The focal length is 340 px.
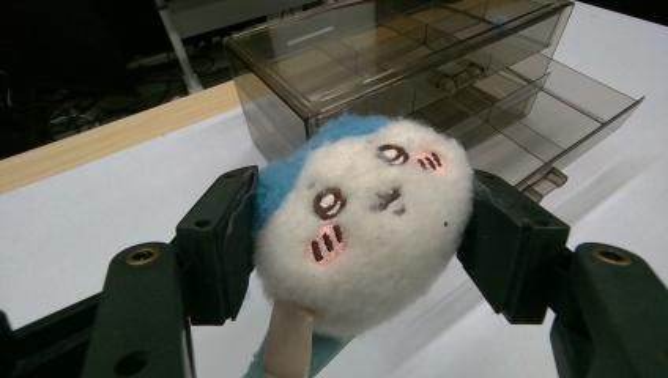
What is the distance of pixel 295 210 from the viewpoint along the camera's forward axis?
85 millimetres

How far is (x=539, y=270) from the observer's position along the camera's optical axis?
0.07 meters

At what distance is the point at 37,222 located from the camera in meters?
0.28

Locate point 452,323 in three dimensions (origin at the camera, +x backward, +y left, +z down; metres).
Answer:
(-0.204, -0.072, 0.081)

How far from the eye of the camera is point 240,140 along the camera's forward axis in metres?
0.34

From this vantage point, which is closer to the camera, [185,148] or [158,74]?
[185,148]

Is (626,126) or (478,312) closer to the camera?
(478,312)

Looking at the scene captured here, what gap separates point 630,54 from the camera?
1.284 feet

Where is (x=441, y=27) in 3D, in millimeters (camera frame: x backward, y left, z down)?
(-276, -89, -131)

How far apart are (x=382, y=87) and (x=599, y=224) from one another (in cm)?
18.8

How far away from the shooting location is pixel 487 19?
0.27 metres

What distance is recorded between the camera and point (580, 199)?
0.846 ft

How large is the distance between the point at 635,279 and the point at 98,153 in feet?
1.44

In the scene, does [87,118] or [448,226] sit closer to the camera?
[448,226]

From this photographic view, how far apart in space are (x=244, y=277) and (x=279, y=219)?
17 mm

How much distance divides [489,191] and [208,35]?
2.01 meters

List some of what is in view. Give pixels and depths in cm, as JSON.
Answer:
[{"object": "round white plush toy", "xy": [363, 229], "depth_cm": 7.9}]

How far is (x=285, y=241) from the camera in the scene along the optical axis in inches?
3.24
